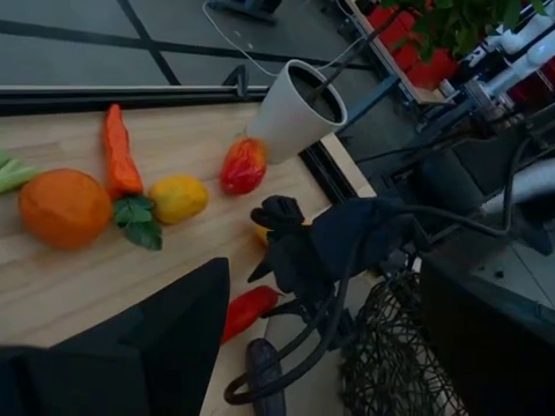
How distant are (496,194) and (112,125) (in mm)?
429

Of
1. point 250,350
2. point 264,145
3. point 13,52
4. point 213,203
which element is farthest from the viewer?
point 13,52

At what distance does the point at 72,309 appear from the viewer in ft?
1.150

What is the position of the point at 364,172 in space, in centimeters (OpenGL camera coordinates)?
(63.9, 25.7, -270.2)

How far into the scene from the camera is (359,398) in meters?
0.496

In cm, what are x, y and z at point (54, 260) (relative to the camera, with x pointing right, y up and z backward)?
(-21.1, -5.0, -36.3)

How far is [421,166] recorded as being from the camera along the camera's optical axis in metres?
0.334

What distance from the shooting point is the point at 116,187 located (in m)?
0.413

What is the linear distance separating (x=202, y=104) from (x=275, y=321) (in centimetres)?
36.8

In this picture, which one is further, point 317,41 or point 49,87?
point 317,41

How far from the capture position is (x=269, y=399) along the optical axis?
395 millimetres

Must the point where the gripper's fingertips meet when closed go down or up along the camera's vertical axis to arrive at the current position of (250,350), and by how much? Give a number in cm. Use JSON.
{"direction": "down", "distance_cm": 14.2}

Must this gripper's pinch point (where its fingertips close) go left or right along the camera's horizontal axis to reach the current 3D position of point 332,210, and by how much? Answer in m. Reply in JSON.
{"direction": "right", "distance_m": 0.030}

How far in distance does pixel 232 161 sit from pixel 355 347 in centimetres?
32.3

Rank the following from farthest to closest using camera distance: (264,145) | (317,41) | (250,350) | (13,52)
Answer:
(317,41) → (13,52) → (264,145) → (250,350)

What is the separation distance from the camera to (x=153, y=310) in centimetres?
7.2

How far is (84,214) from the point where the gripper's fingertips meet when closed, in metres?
0.299

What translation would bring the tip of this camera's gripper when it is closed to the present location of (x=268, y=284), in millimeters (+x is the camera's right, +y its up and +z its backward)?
(-27, -86, -409)

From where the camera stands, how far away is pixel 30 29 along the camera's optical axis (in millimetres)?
1595

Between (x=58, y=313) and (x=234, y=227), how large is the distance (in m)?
0.242

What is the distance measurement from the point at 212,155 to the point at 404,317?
1.439 feet

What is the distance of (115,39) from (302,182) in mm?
1650

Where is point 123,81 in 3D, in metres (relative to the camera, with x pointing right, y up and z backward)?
(-0.717, 0.591, -1.781)

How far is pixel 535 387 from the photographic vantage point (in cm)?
6.0

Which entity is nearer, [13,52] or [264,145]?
[264,145]

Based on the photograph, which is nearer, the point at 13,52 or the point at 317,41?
the point at 13,52

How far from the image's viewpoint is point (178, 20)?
7.649ft
